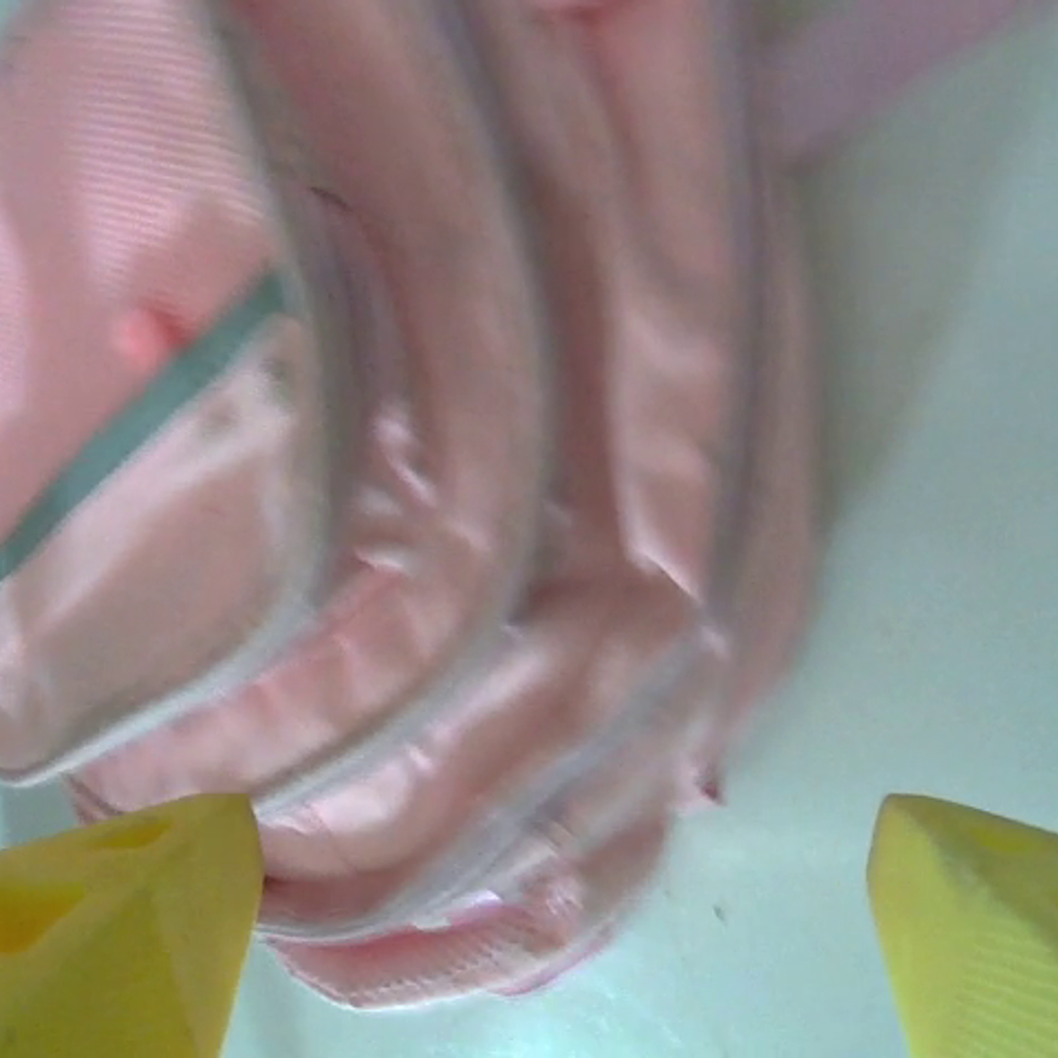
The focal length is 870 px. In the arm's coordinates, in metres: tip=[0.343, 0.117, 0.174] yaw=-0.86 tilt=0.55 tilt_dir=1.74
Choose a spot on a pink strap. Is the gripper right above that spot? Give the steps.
Pink strap: pixel (845, 67)
Spot straight below the gripper: (836, 556)
Error right in the image ≈ -0.006 m
Error up in the image ≈ 0.122 m
Image right, in the arm's axes = (cos(yaw), sin(yaw)) = (cos(-0.86), sin(-0.86)) = (0.652, -0.758)
Image up, in the arm's axes = (-sin(yaw), cos(yaw)) = (0.758, 0.652)
Move = error right × image right + error up × image up = -0.006 × (0.652, -0.758) + 0.122 × (0.758, 0.652) = (0.089, 0.084) m
Goal = tip + move = (0.343, 0.117) + (0.089, 0.084) = (0.432, 0.201) m
Length of the move = √(0.089² + 0.084²) = 0.122 m
Lined up (within 0.02 m)? 0.122 ≥ 0.02, so no
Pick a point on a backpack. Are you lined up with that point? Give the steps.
Backpack: pixel (333, 386)
Spot straight below the gripper: (836, 556)
Error right in the image ≈ -0.075 m
Error up in the image ≈ 0.046 m
Image right, in the arm's axes = (cos(yaw), sin(yaw)) = (cos(-0.86), sin(-0.86)) = (0.652, -0.758)
Image up, in the arm's axes = (-sin(yaw), cos(yaw)) = (0.758, 0.652)
Move = error right × image right + error up × image up = -0.075 × (0.652, -0.758) + 0.046 × (0.758, 0.652) = (-0.014, 0.087) m
Goal = tip + move = (0.343, 0.117) + (-0.014, 0.087) = (0.329, 0.204) m
Length of the move = √((-0.014)² + 0.087²) = 0.088 m
Lined up (within 0.02 m)? 0.088 ≥ 0.02, so no
